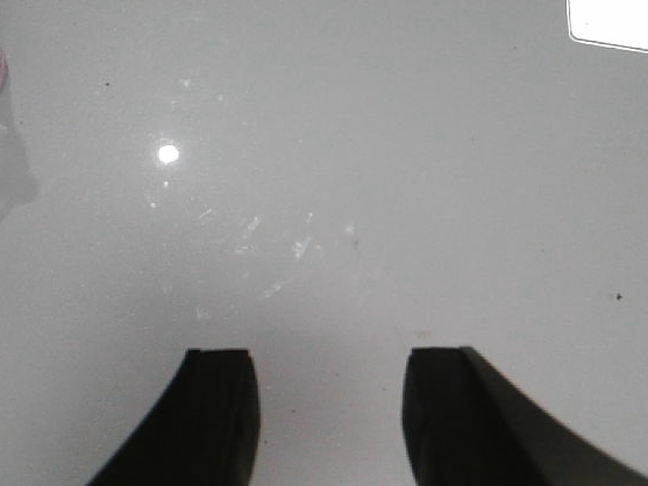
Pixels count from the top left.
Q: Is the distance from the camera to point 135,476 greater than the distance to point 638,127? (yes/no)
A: No.
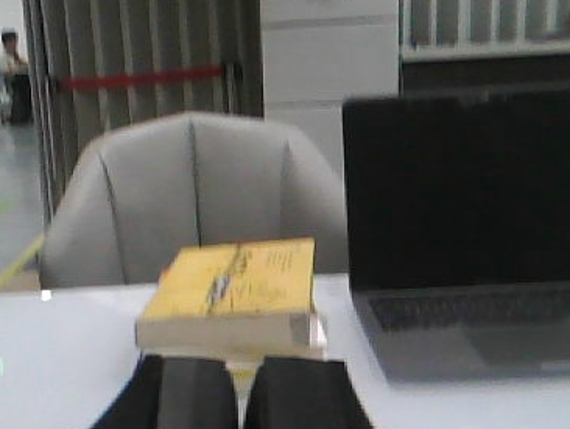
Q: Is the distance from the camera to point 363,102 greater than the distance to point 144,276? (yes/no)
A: No.
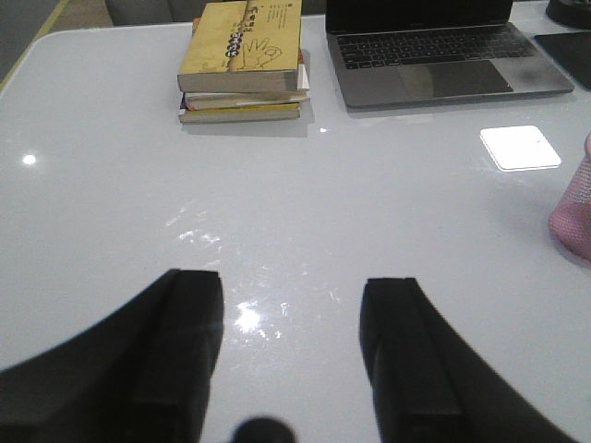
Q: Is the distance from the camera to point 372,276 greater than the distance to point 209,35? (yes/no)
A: No.
